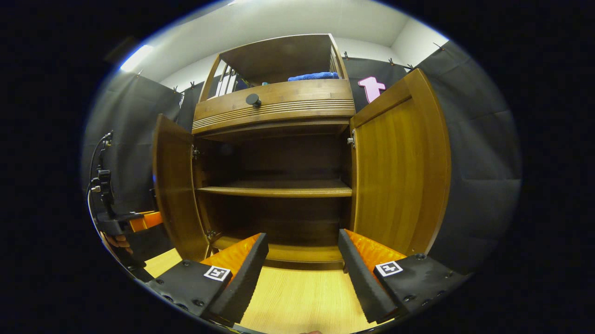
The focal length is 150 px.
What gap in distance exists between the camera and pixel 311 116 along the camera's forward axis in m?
0.39

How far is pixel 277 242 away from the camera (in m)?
0.60

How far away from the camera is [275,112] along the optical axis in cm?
40.8

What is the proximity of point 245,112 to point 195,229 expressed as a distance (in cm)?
49.4

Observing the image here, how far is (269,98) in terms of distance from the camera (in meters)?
0.41

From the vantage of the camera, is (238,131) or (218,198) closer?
(238,131)

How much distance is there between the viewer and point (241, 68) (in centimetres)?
66.6

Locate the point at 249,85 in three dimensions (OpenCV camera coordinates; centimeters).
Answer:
(-25.0, -49.4, 61.4)

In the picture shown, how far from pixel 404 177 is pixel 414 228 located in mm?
82

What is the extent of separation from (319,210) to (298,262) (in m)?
0.37

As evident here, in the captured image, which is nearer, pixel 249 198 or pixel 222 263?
pixel 222 263

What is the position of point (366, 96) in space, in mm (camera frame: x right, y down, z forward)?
(446, -551, 781)

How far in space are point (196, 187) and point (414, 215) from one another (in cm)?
61.8

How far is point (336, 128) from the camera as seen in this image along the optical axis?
477mm

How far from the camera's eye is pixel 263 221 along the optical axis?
0.84 m

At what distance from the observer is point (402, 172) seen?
0.18m

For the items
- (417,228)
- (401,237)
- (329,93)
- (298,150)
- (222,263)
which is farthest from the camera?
(298,150)
